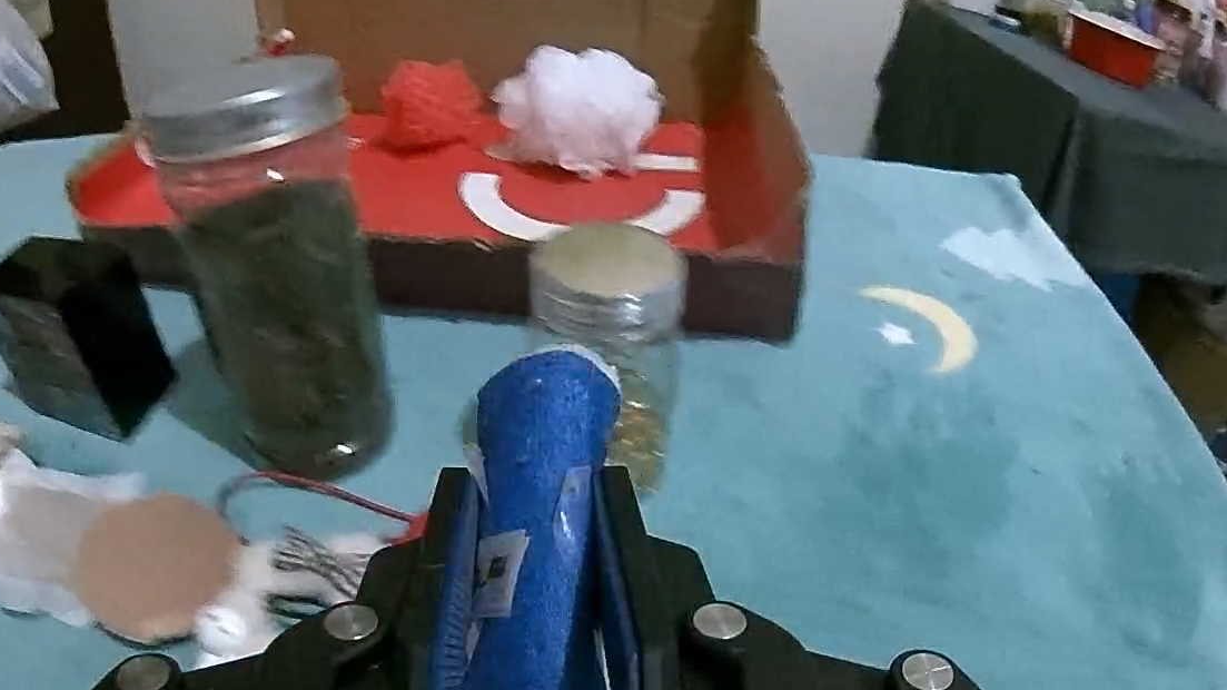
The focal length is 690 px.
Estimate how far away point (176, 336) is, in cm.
28.5
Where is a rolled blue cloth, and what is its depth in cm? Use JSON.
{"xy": [541, 506], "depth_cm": 10.6}
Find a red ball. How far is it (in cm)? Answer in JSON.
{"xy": [429, 106], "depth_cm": 41.0}
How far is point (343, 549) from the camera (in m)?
0.181
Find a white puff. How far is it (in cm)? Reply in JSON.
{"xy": [580, 111], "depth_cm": 37.8}
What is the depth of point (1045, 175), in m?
0.596
